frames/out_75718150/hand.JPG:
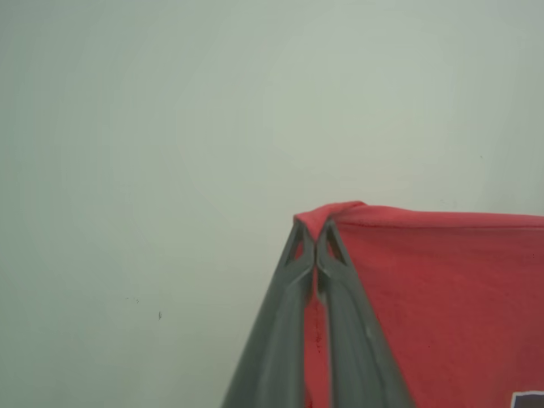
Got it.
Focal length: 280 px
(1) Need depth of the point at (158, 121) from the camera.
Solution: 13.1 inches
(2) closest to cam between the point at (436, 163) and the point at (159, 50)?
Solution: the point at (159, 50)
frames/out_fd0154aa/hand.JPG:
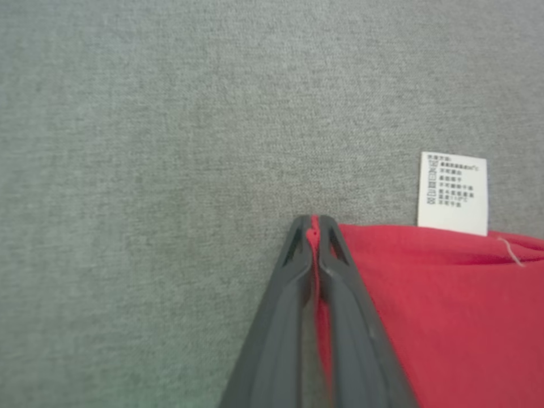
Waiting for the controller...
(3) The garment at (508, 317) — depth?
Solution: 3.5 inches
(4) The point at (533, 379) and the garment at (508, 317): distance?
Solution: 0.9 inches
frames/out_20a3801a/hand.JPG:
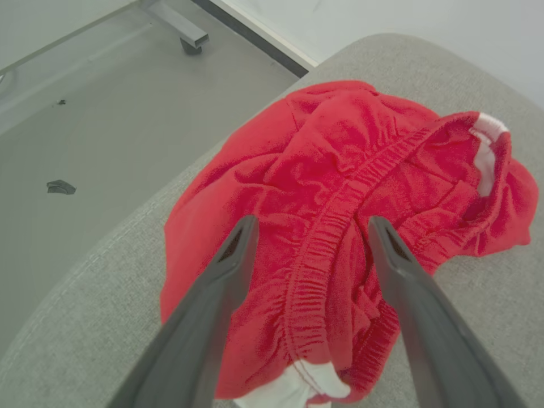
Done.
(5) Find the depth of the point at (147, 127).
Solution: 24.4 inches
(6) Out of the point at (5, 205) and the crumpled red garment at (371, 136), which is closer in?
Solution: the crumpled red garment at (371, 136)
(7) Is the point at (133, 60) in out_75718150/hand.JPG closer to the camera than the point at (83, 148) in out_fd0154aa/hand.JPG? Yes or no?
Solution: no
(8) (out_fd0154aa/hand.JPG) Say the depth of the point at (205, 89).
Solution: 4.2 inches
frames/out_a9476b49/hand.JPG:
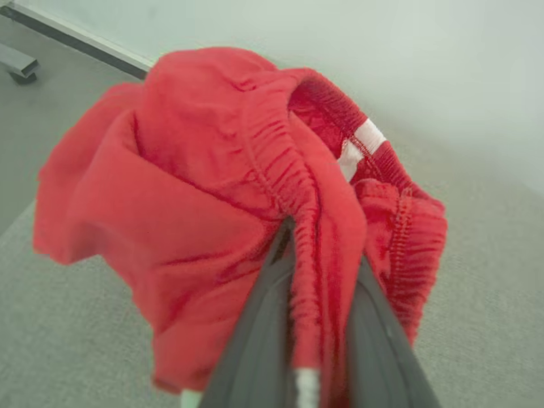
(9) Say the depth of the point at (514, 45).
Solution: 12.4 inches
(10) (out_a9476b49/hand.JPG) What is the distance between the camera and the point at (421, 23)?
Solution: 13.6 inches
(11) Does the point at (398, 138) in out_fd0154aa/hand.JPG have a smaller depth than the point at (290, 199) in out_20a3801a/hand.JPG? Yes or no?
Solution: yes
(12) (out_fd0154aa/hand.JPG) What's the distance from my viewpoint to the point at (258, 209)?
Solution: 3.7 inches
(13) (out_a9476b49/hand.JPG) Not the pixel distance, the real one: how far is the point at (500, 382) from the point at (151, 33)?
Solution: 27.4 inches
